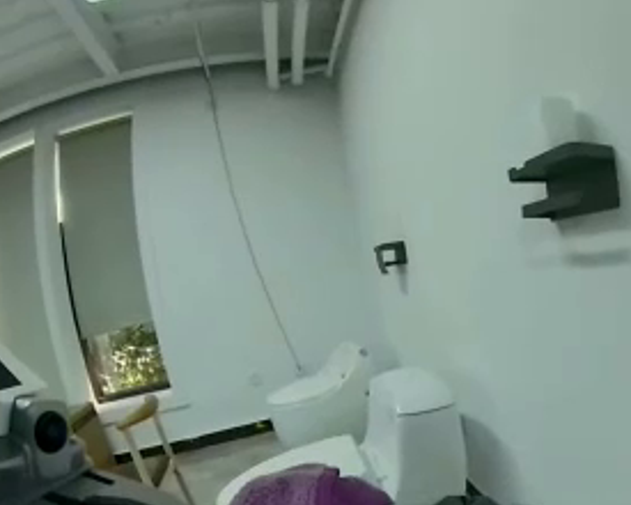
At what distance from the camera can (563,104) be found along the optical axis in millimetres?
445

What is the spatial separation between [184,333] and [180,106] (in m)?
1.717

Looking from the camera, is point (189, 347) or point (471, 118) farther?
point (189, 347)

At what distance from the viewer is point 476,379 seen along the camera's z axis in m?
0.946

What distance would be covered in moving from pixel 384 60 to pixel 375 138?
393mm

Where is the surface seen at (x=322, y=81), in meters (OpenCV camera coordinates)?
(-0.014, -1.358, 2.878)

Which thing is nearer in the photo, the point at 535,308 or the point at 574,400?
the point at 574,400

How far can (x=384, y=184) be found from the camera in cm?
174.0

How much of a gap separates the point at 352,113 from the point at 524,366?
81.05 inches

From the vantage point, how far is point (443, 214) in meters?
1.064

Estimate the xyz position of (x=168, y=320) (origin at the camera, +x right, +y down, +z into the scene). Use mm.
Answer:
(-1112, 457, 2732)

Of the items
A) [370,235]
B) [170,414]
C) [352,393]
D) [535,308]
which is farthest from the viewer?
[170,414]

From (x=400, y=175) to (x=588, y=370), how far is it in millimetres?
1142

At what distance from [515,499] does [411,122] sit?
4.451 ft

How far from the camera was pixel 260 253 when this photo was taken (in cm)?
275.6

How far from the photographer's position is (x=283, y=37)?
2561mm

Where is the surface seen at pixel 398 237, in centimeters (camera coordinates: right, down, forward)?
(36.8, -7.6, 160.8)

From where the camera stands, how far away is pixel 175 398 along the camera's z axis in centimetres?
267.3

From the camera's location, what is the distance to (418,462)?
2.485 feet

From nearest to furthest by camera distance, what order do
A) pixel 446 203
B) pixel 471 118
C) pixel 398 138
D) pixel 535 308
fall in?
pixel 535 308, pixel 471 118, pixel 446 203, pixel 398 138

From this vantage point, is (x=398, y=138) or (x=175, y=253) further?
(x=175, y=253)

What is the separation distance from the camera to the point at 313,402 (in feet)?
5.784

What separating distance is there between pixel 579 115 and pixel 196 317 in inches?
106.56
